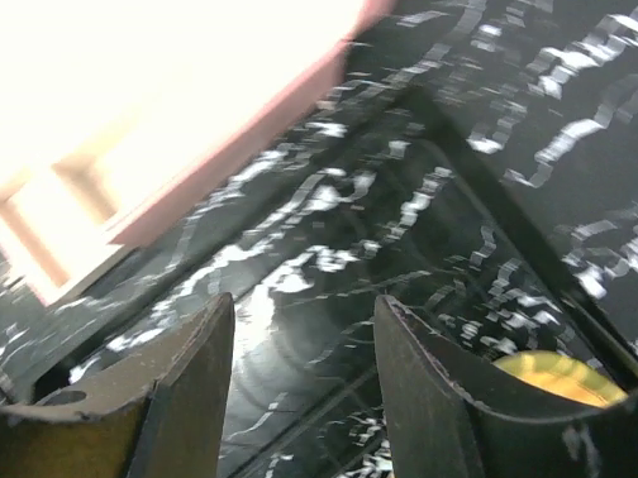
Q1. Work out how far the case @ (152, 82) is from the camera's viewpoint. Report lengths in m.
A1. Maybe 0.27 m.

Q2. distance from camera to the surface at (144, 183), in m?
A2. It's roughly 0.30 m from the lens.

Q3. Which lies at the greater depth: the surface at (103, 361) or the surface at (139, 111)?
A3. I think the surface at (103, 361).

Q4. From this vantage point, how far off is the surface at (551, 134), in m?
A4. Its depth is about 0.35 m.

